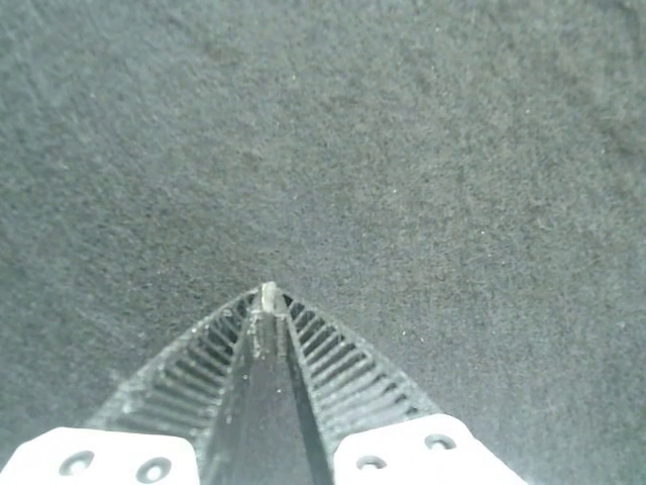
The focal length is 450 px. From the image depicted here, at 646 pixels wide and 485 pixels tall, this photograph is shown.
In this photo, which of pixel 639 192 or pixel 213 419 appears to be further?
pixel 639 192

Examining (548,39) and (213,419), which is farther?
(548,39)

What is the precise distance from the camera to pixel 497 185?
16.6cm

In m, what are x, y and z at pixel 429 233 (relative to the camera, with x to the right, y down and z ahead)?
(0.038, -0.004, 0.162)

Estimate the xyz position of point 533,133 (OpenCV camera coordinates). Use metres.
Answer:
(0.079, -0.042, 0.170)

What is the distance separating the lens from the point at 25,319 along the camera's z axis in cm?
14.7

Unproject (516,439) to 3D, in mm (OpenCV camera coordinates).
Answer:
(66, 65, 155)

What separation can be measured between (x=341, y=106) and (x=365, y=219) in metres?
0.043

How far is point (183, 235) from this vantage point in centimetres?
15.4

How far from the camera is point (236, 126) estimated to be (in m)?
0.161

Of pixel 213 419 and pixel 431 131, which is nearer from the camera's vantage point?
pixel 213 419

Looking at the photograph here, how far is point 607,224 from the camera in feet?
0.543

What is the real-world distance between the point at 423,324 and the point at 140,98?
126mm

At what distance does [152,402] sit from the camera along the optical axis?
3.44 inches

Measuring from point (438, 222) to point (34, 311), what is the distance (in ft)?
0.453

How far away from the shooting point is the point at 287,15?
16.7cm

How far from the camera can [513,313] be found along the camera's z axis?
16.0 cm

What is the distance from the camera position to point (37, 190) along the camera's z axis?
0.500 feet

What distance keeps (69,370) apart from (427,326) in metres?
0.118

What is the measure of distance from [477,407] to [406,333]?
34 mm
